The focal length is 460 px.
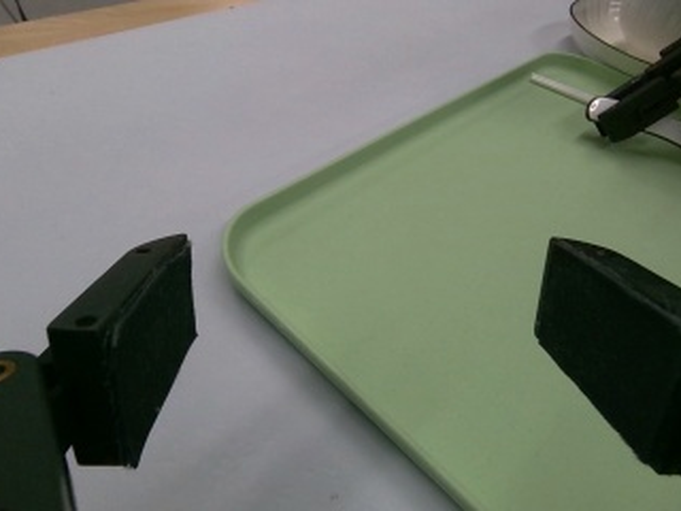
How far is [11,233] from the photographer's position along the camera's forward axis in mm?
209

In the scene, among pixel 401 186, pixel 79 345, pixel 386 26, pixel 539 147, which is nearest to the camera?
pixel 79 345

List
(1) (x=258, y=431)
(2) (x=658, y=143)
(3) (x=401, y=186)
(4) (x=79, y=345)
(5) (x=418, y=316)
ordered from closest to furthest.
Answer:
(4) (x=79, y=345) < (1) (x=258, y=431) < (5) (x=418, y=316) < (3) (x=401, y=186) < (2) (x=658, y=143)

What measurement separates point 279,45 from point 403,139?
0.515ft

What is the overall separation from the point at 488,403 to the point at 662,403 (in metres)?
0.120

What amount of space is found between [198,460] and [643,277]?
0.140m

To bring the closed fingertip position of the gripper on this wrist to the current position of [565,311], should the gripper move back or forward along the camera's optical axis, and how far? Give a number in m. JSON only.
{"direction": "back", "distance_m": 0.022}

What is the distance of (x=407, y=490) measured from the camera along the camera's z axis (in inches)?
6.21

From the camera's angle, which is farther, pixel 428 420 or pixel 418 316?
pixel 418 316

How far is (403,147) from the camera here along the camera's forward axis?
29.0 cm

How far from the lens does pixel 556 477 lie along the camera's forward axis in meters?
0.168

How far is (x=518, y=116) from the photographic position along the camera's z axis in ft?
1.120

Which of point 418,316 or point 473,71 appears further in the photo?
point 473,71

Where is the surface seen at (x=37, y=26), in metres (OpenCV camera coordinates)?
(-0.251, -0.189, 0.367)

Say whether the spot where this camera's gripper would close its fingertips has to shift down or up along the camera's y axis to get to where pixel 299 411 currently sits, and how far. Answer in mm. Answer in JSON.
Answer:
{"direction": "down", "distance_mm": 51}

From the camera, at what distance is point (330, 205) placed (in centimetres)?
24.7

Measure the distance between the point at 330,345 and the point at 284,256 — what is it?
0.169 feet

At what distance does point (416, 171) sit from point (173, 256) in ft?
0.693

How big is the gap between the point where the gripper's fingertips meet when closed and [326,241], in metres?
0.116

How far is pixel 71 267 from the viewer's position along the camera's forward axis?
0.201 metres

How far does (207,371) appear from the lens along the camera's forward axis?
176 mm

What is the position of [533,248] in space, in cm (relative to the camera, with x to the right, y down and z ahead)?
(10.1, -0.4, 24.8)

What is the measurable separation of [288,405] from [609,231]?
209 mm

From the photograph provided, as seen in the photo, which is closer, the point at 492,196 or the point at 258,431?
the point at 258,431

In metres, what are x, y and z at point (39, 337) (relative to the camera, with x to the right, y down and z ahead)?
(-0.118, 0.032, 0.175)

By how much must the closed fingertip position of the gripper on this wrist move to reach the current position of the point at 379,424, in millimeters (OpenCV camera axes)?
(9, 52, 49)

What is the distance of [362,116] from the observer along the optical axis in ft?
1.042
